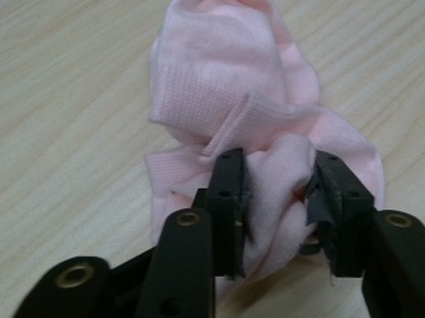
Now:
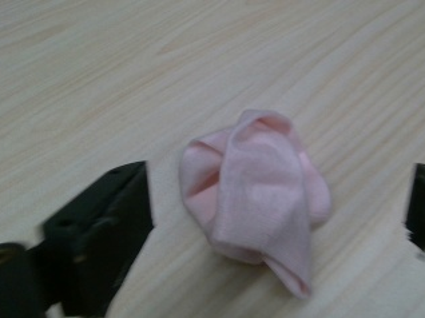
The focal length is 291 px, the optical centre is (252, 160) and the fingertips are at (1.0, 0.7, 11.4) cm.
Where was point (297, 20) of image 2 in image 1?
out of view
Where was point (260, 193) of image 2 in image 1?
[215, 72]
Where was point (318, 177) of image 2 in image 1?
[307, 66]
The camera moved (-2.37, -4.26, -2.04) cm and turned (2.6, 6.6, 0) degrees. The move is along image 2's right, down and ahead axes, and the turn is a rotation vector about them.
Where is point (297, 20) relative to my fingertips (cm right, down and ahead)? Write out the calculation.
Same point in image 1: out of view, so can't triangulate
Estimated depth ≈ 20.0 cm
Right of the camera = (x - centre x) * depth / focal length = (297 - 252) * 20.0 / 291 = 3.1 cm
Down from the camera = (y - centre y) * depth / focal length = (20 - 160) * 20.0 / 291 = -9.6 cm
From the fingertips = (right, down, depth) - fingertips = (3.1, -9.6, 20.0) - (1.0, 0.7, 11.4) = (2.1, -10.3, 8.6) cm
Is that point where the fingertips would close? no
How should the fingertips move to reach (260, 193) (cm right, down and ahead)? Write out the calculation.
Same point in image 1: (215, 72)
Lens distortion: small
Without the rotation = (215, 72) rotated by (-2.6, -6.6, 0) degrees = (181, 85)
Disparity in y = 85 - 193 = -108 px
Pixels from centre = 85 - 160 = -75 px
Depth = (focal length * move down - pixels from centre * move ahead) / disparity = (291 * (-4.26) - (-75) * (-2.04)) / (-108) = (-1239.66 - 153) / (-108) = -1392.66 / (-108) = 12.9 cm
Right of the camera = (x - centre x) * depth / focal length = (260 - 252) * 12.9 / 291 = 0.4 cm
Down from the camera = (y - centre y) * depth / focal length = (193 - 160) * 12.9 / 291 = 1.5 cm
From the fingertips = (right, down, depth) - fingertips = (0.4, 1.5, 12.9) - (1.0, 0.7, 11.4) = (-0.6, 0.8, 1.5) cm
Is that point where the fingertips would close? maybe
